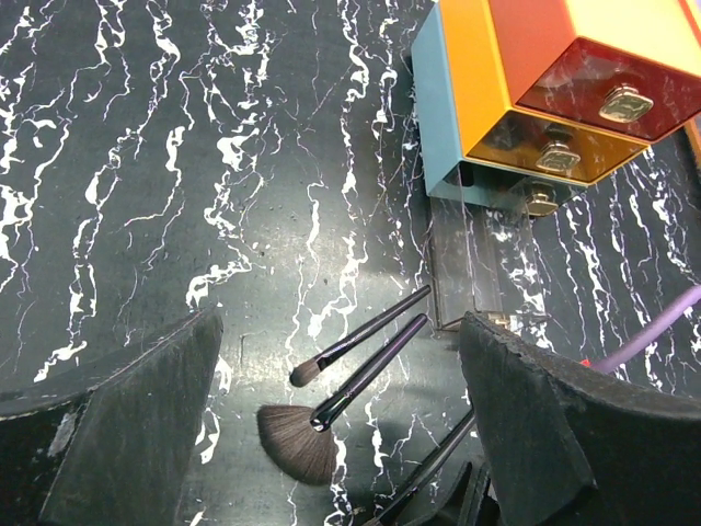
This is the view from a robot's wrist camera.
Answer right or left: where is the black brush at pixel (305, 372) relative to the small brush at pixel (422, 476) in the photo? Answer in JSON.
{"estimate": "left"}
Which vertical direction in the frame gets the black brush at pixel (305, 372) over to the small brush at pixel (422, 476)? Answer in JSON.
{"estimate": "down"}
